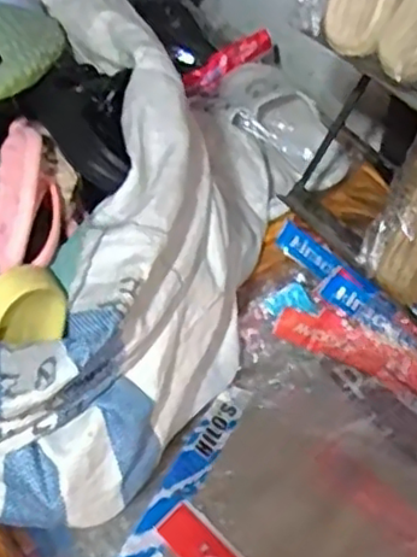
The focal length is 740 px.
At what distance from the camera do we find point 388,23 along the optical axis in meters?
0.690

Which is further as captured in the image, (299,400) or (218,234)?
(299,400)

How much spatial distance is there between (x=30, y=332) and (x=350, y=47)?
40.9cm

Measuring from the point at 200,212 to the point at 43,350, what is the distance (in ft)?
0.705

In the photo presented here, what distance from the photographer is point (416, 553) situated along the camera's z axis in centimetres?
74.1

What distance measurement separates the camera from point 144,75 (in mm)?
716

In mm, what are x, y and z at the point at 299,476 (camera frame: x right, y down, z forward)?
(96, 207, 783)

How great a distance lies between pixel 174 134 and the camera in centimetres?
69.0

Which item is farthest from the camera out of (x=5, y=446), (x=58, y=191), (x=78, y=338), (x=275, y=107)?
(x=275, y=107)

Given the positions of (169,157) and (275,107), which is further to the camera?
(275,107)

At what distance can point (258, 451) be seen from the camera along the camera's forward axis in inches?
31.21

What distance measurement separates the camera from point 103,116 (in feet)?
2.310

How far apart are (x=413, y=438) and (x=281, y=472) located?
0.500ft

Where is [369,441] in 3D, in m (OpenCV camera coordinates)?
(0.175, 0.177, 0.810)

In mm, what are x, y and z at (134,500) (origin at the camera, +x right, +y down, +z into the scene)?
(-74, 222, 755)

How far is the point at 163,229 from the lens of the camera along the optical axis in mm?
640

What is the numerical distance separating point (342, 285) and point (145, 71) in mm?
352

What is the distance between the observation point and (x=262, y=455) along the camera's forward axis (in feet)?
2.597

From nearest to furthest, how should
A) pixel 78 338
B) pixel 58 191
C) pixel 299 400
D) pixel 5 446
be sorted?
pixel 78 338, pixel 5 446, pixel 58 191, pixel 299 400

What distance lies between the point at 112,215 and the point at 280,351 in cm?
31.7

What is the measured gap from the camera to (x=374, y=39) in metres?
0.700

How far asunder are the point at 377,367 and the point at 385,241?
143 mm
